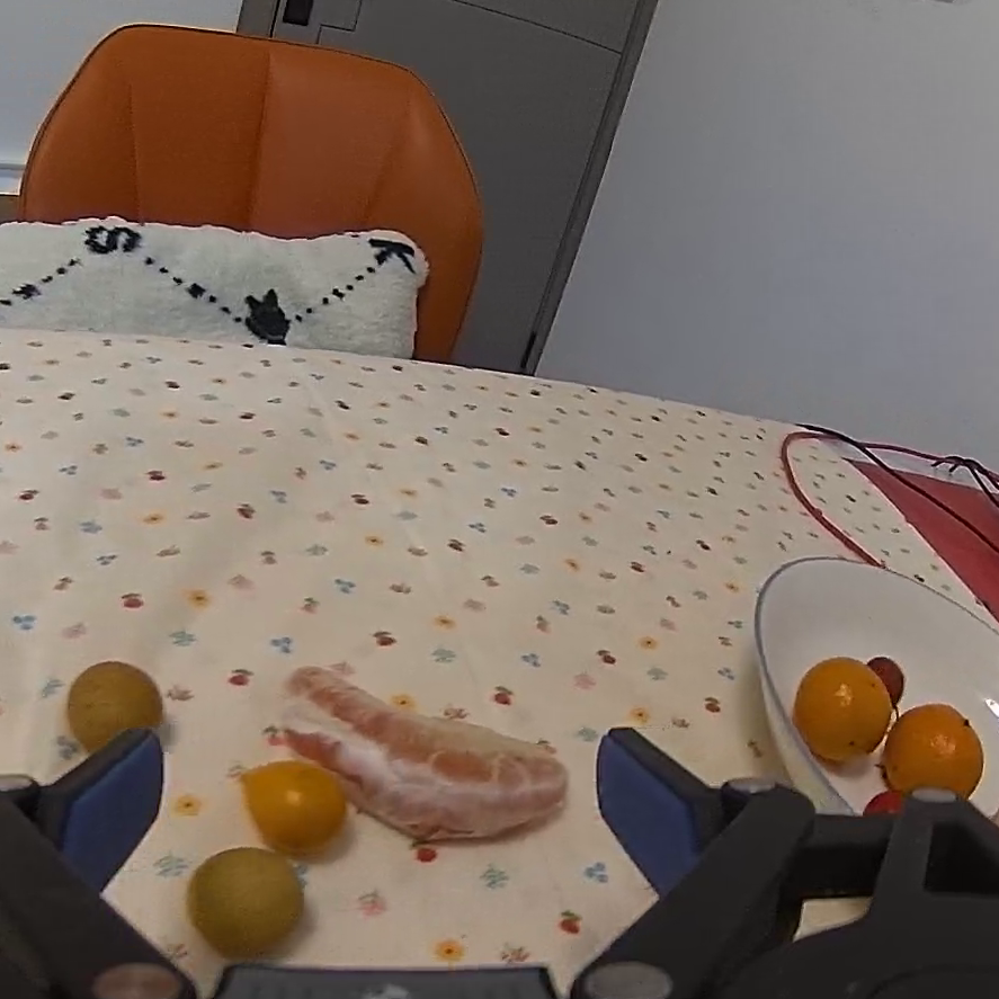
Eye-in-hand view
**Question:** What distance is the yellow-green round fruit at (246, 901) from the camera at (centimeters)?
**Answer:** approximately 17.7 centimeters

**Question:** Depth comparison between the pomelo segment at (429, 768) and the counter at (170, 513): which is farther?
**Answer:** the counter

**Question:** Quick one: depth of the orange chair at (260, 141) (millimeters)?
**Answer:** approximately 818 millimeters

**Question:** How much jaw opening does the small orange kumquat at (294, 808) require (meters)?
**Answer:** approximately 0.025 meters

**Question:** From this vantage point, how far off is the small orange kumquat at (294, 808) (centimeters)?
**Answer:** approximately 20.5 centimeters

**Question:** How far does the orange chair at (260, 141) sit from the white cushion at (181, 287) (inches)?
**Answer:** approximately 9.3 inches

